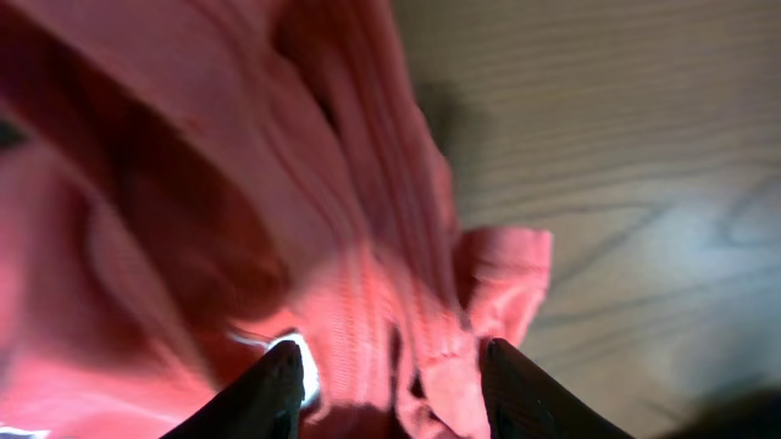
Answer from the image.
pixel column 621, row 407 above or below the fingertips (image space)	below
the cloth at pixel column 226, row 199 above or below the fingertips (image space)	above
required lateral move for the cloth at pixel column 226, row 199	left
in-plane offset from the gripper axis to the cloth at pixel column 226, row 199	left by 46 millimetres / up by 29 millimetres
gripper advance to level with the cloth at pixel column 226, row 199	31 millimetres
